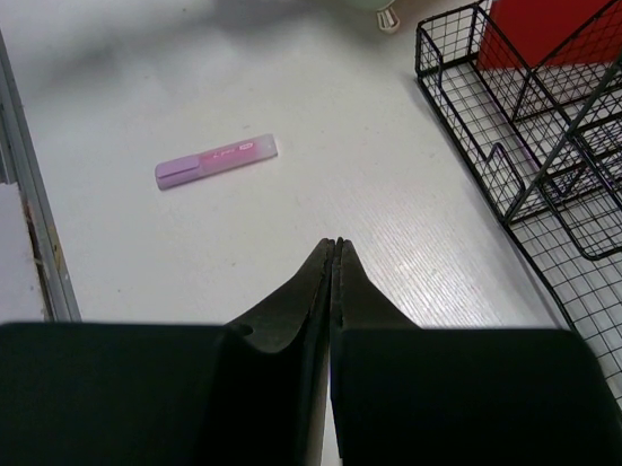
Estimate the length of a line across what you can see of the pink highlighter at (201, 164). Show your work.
Physical size ~ 11.5 cm
Endpoints: (156, 178), (274, 142)
Apparent size = sqrt((274 - 156)**2 + (178 - 142)**2) = 123 px
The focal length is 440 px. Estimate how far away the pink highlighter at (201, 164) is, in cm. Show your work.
Distance = focal length * physical size / apparent size = 440 * 11.5 / 123 = 41.1 cm
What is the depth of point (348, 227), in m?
0.394
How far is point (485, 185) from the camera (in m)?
0.395
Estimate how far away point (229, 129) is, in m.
0.450
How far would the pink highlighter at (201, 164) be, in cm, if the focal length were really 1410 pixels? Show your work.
Distance = focal length * physical size / apparent size = 1410 * 11.5 / 123 = 131.8 cm
